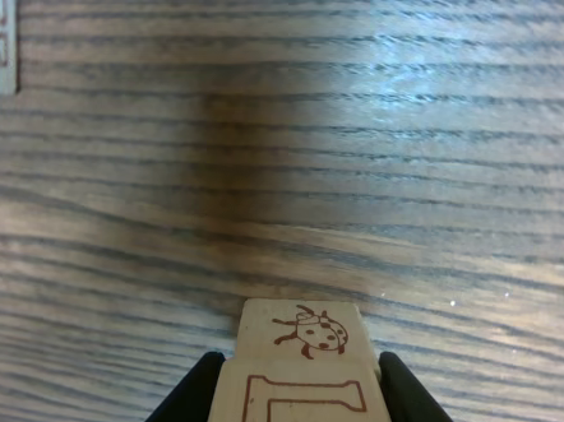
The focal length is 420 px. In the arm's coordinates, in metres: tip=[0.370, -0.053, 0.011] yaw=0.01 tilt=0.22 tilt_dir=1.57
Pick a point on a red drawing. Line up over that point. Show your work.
Red drawing: at (320, 332)
Spot straight below the gripper: (286, 338)
Gap right in the picture ~ 0.008 m
Gap up in the picture ~ 0.012 m
Picture right, in the arm's axes = (cos(yaw), sin(yaw)) = (cos(0.01), sin(0.01)) = (1.000, 0.010)
Picture up, in the arm's axes = (-sin(yaw), cos(yaw)) = (-0.010, 1.000)
Move = gap right * picture right + gap up * picture up = 0.008 * (1.000, 0.010) + 0.012 * (-0.010, 1.000) = (0.008, 0.012) m
Target = tip + move = (0.370, -0.053) + (0.008, 0.012) = (0.378, -0.041) m
Distance to move = sqrt(0.008**2 + 0.012**2) = 0.014 m
Lined up already (within 0.02 m)? 0.014 < 0.02, so yes
